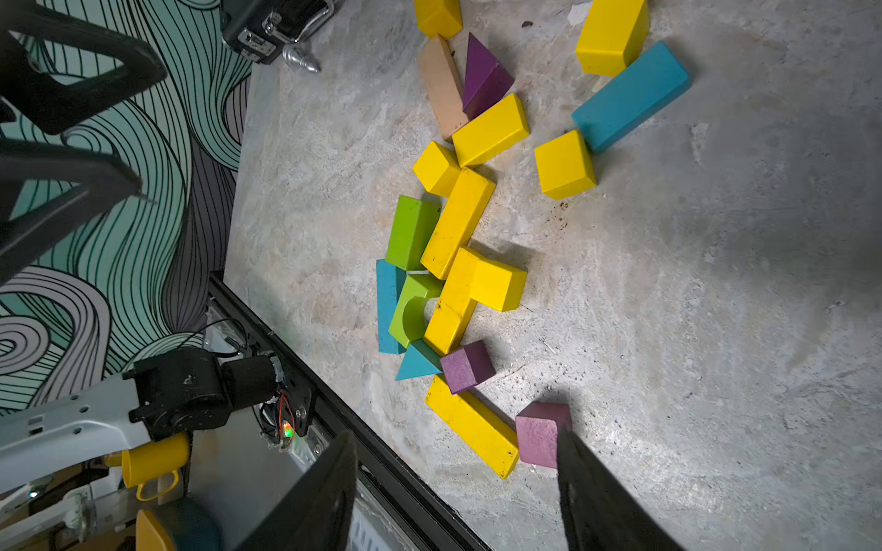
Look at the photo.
Let's figure out how wide the yellow cube near 436,169 is. (Unit: centimeters)

3.7 cm.

width check, the bright yellow wooden block near 460,410 vs 2 cm: is it wider
Yes or no?

Yes.

Is the yellow cube near 436,169 or is the small yellow block near 565,165 the farther one from the camera?

The yellow cube.

Report the depth value at the bright yellow wooden block near 460,410. (Unit: centimeters)

26.2 cm.

